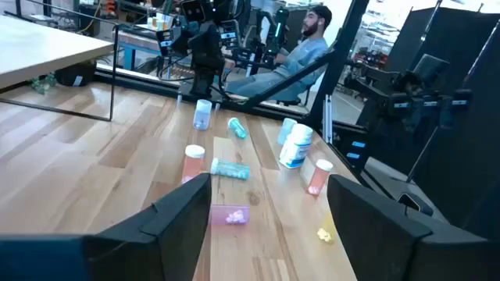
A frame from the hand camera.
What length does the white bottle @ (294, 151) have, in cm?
9.1 cm.

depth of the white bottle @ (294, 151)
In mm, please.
501 mm.

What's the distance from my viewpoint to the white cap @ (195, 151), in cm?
35.0 cm.

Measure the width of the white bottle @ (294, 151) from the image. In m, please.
0.050 m.

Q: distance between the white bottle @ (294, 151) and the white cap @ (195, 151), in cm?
22.1 cm.

